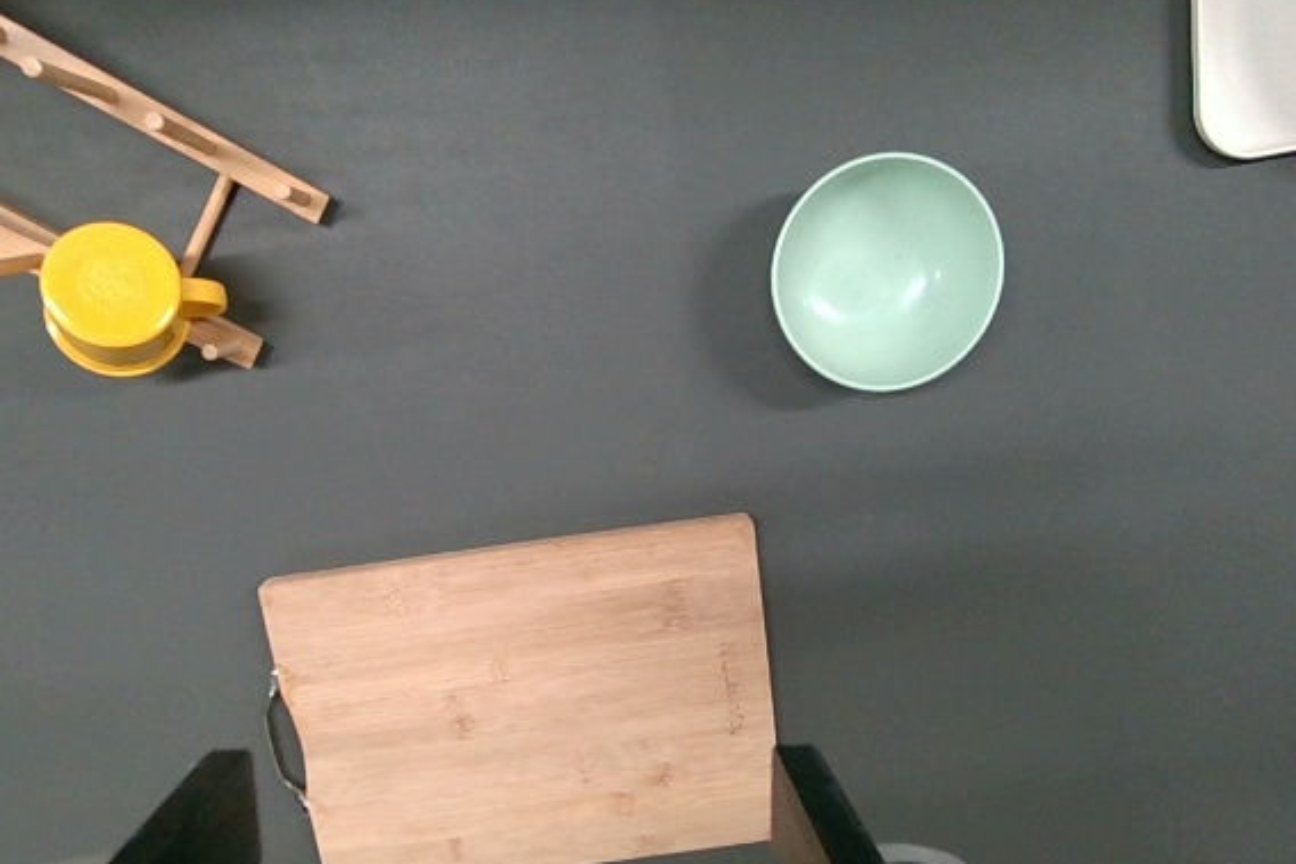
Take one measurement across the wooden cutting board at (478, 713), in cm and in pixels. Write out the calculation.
Actual size ≈ 32.6 cm
Endpoints: (300, 738), (768, 675)
Size in the image = √((768 − 300)² + (738 − 675)²) = 472 px
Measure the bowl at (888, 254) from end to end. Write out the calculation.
Actual size ≈ 13.9 cm
Endpoints: (887, 153), (887, 390)
Size in the image = 390 − 153 = 237 px
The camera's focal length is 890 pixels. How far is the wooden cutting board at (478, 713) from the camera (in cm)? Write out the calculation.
Distance from the camera = focal length × actual size ÷ size in the image = 890 × 32.6 ÷ 472 = 61.5 cm
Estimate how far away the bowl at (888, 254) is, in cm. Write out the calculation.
Distance from the camera = focal length × actual size ÷ size in the image = 890 × 13.9 ÷ 237 = 52.2 cm
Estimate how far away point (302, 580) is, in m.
0.591
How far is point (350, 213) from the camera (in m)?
0.554
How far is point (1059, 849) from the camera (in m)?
0.645
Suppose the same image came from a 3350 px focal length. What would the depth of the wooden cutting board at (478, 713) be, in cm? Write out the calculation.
Distance from the camera = focal length × actual size ÷ size in the image = 3350 × 32.6 ÷ 472 = 231.4 cm
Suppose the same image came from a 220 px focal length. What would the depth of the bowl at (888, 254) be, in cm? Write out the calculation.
Distance from the camera = focal length × actual size ÷ size in the image = 220 × 13.9 ÷ 237 = 12.9 cm
